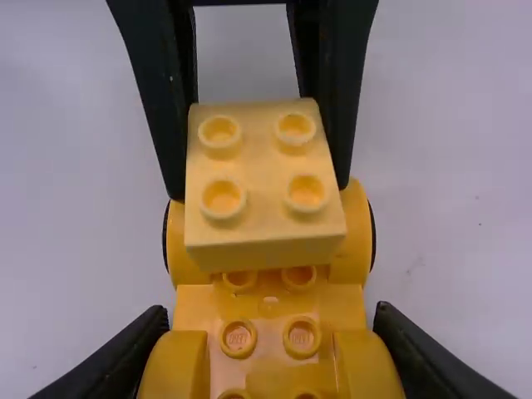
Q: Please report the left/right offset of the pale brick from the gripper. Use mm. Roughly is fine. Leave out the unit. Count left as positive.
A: 1
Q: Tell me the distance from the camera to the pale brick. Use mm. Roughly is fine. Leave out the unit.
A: 72
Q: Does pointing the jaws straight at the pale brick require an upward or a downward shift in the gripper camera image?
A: up
